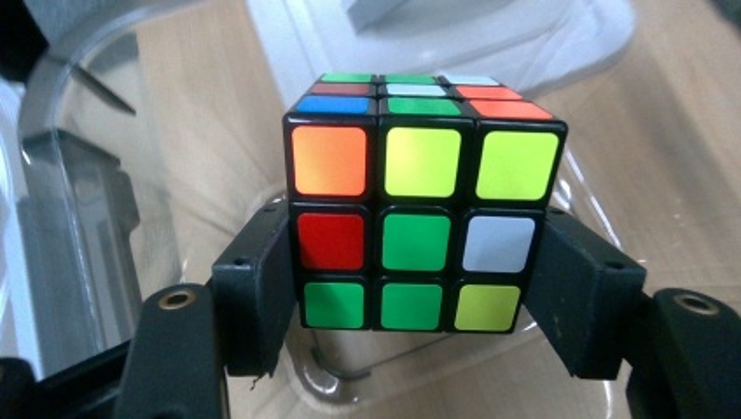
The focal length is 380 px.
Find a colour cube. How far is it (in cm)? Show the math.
Location: (423, 152)
Opposite edges: (288, 199), (543, 206)
Apparent span = √((543 − 288)² + (206 − 199)²) = 255 px
Real span ≈ 5.9 cm
Depth = focal length × real span ÷ apparent span = 380 × 5.9 ÷ 255 = 8.8 cm
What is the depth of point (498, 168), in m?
0.09
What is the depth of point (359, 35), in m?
0.26
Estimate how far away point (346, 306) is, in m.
0.10
